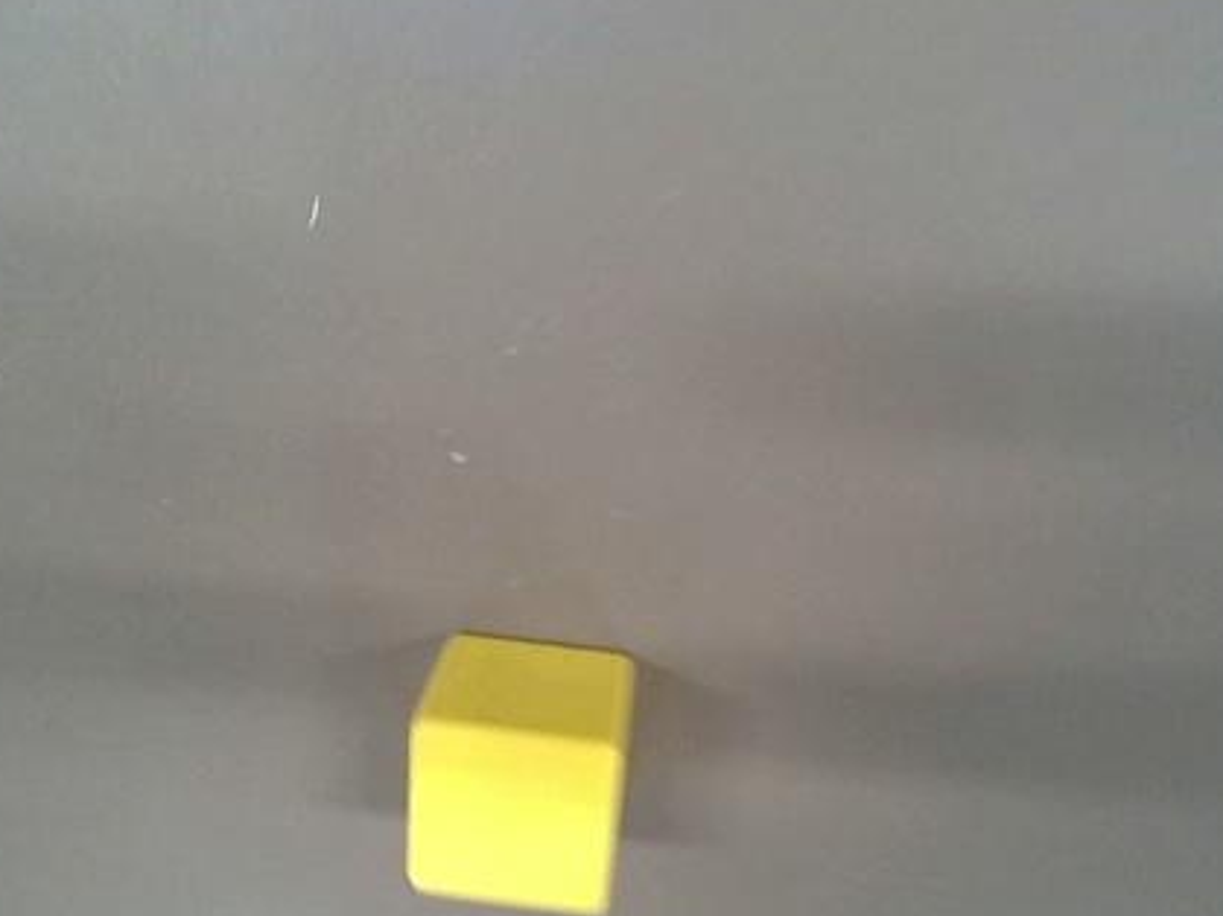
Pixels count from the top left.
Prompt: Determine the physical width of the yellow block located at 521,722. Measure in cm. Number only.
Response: 4.9

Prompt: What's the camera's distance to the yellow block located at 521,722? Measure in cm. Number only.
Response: 26.2

